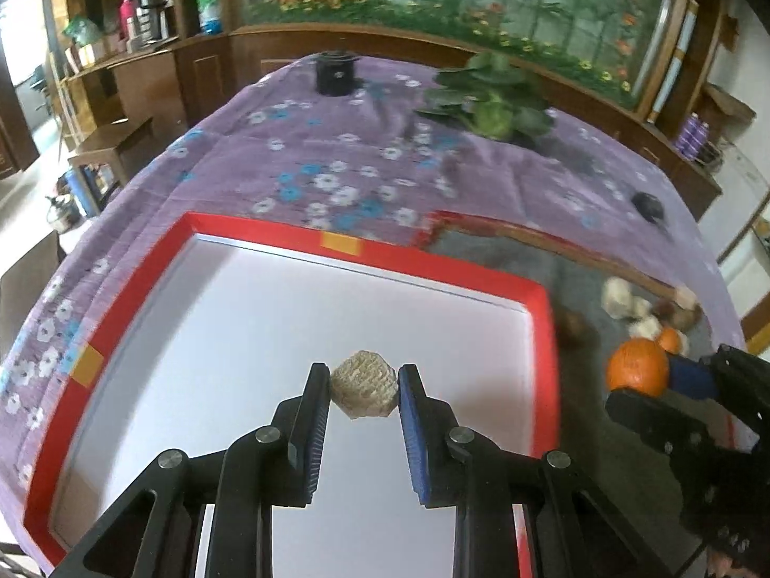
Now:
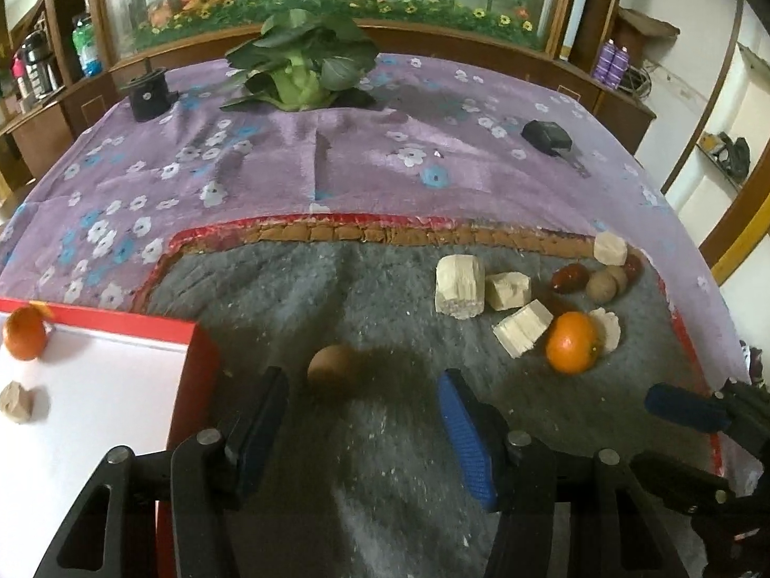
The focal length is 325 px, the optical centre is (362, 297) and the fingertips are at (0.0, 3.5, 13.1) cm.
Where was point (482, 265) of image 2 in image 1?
[629, 288]
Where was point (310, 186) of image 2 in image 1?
[518, 205]
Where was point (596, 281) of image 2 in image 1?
[677, 316]
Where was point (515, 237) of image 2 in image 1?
[636, 276]
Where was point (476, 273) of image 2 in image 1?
[629, 291]
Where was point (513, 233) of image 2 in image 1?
[635, 273]
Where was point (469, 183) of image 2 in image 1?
[608, 232]
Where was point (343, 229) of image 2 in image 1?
[554, 245]
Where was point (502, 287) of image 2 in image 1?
[637, 303]
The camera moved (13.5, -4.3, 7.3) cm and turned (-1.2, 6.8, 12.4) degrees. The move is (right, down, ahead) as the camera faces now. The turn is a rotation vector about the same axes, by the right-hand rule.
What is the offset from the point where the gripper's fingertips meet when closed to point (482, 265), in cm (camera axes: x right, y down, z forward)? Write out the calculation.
In image 1: (629, 288)
Lens distortion: too large to triangulate
Estimated depth ~ 16.0 cm
Right of the camera ~ 6.2 cm
Down from the camera ~ -1.7 cm
From the fingertips = (right, down, depth) - fingertips = (6.2, -1.7, 16.0) - (0.0, 3.5, 13.1) = (6.2, -5.2, 2.9) cm
Is that point where the fingertips would close? no
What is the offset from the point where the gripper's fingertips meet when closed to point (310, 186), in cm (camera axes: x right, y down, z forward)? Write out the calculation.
In image 1: (518, 205)
Lens distortion: too large to triangulate
Estimated depth ~ 22.7 cm
Right of the camera ~ -3.8 cm
Down from the camera ~ -8.2 cm
From the fingertips = (right, down, depth) - fingertips = (-3.8, -8.2, 22.7) - (0.0, 3.5, 13.1) = (-3.8, -11.7, 9.6) cm
Is that point where the fingertips would close? no
